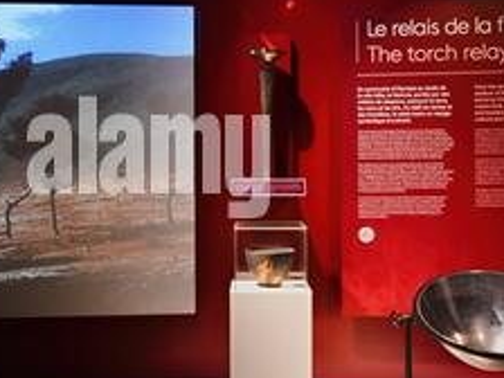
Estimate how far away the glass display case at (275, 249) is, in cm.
327.9
